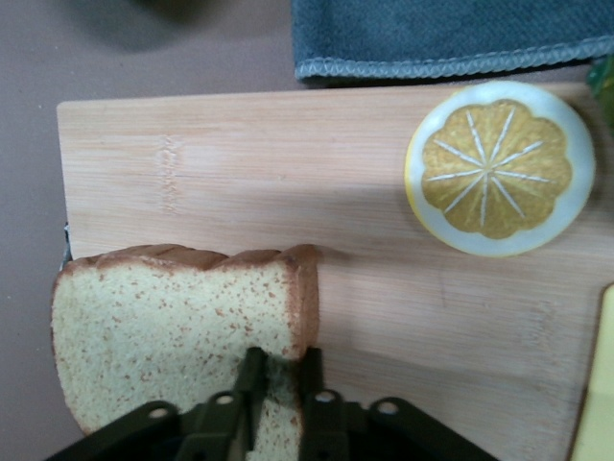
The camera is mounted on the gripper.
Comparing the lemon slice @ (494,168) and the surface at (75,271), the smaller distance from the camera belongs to the lemon slice @ (494,168).
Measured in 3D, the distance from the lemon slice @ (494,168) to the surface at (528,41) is 4.5cm.
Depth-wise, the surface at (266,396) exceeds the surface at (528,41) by 2.8cm.
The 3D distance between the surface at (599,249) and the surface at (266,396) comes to 13.4cm.
